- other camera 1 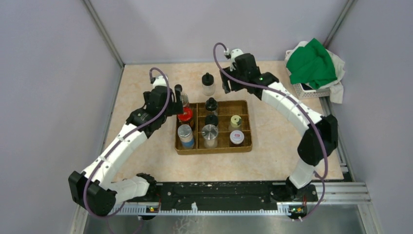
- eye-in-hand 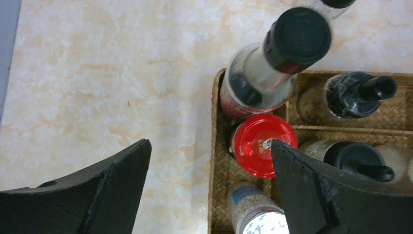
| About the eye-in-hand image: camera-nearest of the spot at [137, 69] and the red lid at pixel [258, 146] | the red lid at pixel [258, 146] |
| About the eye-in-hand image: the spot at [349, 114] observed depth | 0.252 metres |
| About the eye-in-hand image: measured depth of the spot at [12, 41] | 0.367 metres |
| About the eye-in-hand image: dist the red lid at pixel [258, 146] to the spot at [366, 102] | 0.144 metres |
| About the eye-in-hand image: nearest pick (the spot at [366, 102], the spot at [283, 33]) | the spot at [283, 33] |
